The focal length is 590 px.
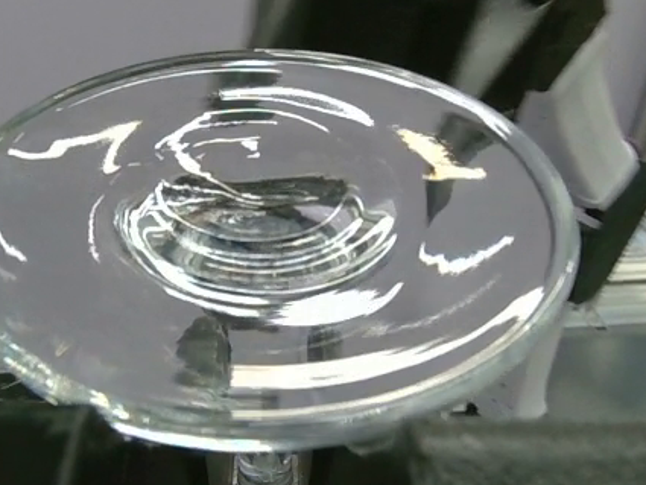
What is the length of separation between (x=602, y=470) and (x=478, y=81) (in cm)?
16.1

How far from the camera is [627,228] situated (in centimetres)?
49.6

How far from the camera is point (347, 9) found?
0.22 metres

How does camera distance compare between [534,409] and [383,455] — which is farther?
[534,409]

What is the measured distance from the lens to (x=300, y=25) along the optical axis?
0.21 m

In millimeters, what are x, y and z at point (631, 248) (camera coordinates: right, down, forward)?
(583, 11, 1172)

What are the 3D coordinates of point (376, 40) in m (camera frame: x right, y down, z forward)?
(0.019, -0.074, 0.218)

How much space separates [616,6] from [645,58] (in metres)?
0.09

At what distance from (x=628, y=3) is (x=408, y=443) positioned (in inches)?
33.48

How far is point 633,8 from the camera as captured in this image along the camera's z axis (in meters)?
0.75

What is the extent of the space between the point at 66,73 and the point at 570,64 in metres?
0.60

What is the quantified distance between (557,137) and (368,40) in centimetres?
24.1

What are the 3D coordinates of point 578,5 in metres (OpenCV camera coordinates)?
(0.129, -0.120, 0.308)

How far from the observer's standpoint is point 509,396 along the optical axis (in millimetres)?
638

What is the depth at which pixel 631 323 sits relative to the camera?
1004 millimetres

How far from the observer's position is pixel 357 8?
0.709 feet

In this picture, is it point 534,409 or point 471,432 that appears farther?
point 534,409

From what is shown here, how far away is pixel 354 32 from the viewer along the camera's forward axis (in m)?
0.22

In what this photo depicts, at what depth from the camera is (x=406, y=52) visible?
0.22 m

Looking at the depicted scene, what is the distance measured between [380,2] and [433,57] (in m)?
0.03
